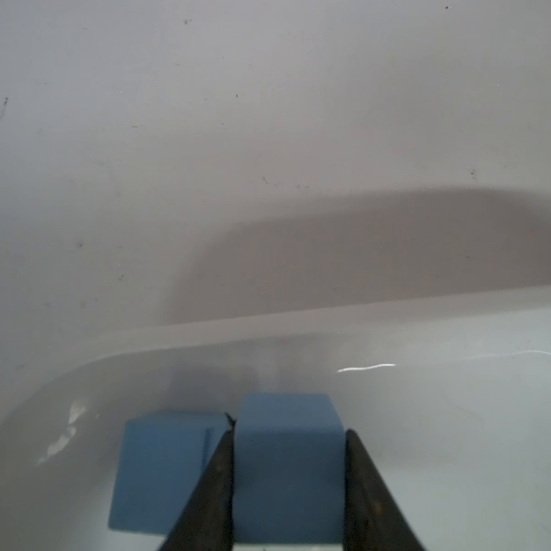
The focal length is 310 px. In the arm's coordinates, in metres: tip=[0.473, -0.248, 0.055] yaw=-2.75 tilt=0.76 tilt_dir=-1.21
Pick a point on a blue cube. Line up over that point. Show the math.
Blue cube: at (288, 477)
Spot straight below the gripper: (287, 444)
Error right in the image ≈ 0.000 m
Error up in the image ≈ -0.005 m
Image right, in the arm's axes = (cos(yaw), sin(yaw)) = (cos(-2.75), sin(-2.75)) = (-0.924, -0.382)
Image up, in the arm's axes = (-sin(yaw), cos(yaw)) = (0.382, -0.924)
Move = error right * image right + error up * image up = 0.000 * (-0.924, -0.382) + (-0.005) * (0.382, -0.924) = (-0.002, 0.005) m
Goal = tip + move = (0.473, -0.248) + (-0.002, 0.005) = (0.471, -0.243) m
Length of the move = sqrt((-0.002)^2 + 0.005^2) = 0.005 m
Lined up before moving (within 0.02 m)? 0.005 < 0.02, so yes
